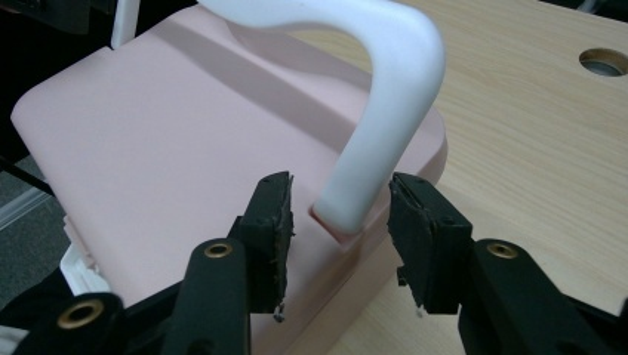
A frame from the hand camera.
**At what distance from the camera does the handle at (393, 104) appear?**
~8.8 cm.

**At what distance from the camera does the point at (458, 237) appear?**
~7.2 cm.

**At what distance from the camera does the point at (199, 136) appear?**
~18.4 cm.

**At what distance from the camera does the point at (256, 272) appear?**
~7.6 cm.

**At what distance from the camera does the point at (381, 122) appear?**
~9.1 cm.

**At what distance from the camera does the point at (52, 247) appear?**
~108.6 cm.

